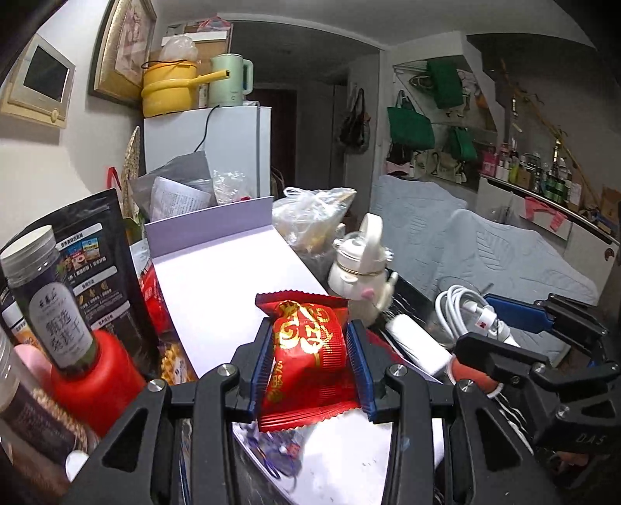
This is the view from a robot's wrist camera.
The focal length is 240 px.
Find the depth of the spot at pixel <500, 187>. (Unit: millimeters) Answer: 1182
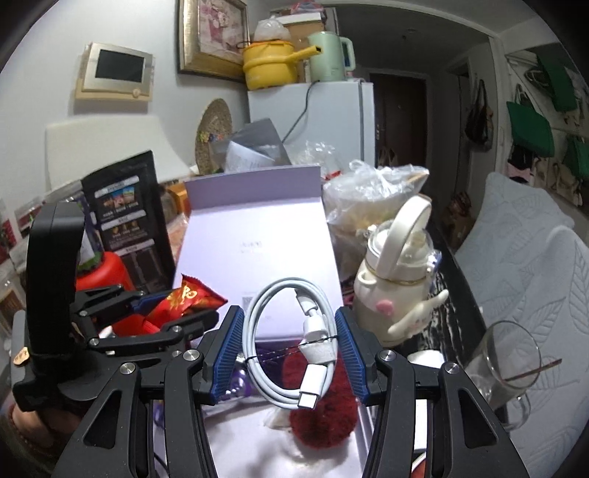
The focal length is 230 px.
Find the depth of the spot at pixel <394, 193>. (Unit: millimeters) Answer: 305
